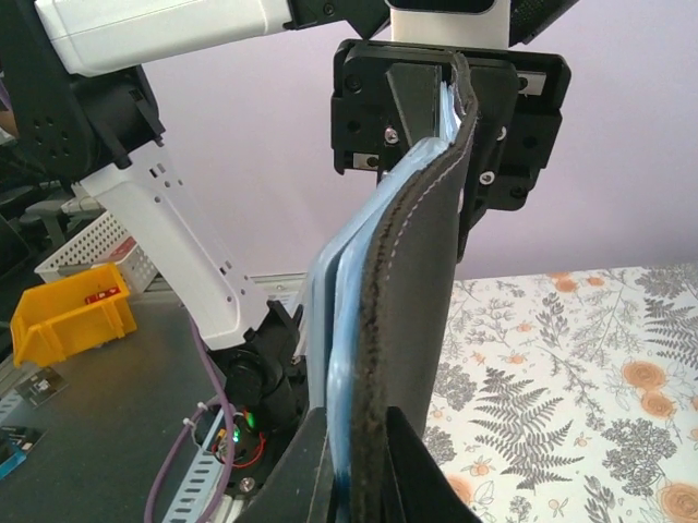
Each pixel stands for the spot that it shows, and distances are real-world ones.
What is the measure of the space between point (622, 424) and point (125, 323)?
71.1 cm

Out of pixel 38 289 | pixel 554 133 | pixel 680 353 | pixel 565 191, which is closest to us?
pixel 554 133

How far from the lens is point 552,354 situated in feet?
1.802

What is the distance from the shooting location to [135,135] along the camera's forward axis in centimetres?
38.3

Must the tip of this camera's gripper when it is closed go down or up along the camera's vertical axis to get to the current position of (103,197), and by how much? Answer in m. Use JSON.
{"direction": "up", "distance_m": 0.087}

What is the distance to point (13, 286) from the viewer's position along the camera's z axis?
77.52 inches

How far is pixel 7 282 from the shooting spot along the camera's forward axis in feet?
6.552

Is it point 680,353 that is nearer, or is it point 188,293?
point 188,293

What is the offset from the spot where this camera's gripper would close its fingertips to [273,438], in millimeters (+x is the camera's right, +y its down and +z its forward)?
(-86, 161, 419)

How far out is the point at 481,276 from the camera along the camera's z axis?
757mm

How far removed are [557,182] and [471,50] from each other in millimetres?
513

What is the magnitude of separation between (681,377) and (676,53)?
0.372m

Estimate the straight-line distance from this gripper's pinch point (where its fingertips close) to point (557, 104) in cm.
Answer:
17.5

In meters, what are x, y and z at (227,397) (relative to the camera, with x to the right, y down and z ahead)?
(-0.125, 0.139, 0.478)

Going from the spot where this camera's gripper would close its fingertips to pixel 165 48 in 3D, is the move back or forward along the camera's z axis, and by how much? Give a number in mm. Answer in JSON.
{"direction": "forward", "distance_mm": 214}

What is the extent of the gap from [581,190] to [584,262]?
120 millimetres

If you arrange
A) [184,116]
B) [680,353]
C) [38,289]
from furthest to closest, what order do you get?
[38,289] > [184,116] > [680,353]

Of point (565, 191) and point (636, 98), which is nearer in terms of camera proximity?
point (636, 98)

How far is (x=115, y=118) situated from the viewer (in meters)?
0.363

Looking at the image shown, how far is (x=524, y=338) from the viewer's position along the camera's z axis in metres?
0.582

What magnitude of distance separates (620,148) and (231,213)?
0.584 metres

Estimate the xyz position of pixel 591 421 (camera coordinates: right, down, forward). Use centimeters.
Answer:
(24.4, 16.1, 46.5)

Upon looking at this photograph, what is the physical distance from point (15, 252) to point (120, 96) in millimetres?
2146

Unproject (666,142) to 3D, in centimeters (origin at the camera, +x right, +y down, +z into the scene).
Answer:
(41.0, -15.4, 59.6)

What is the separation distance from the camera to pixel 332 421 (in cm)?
7.4

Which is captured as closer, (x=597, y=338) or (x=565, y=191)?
(x=597, y=338)

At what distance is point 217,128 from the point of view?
2.318ft
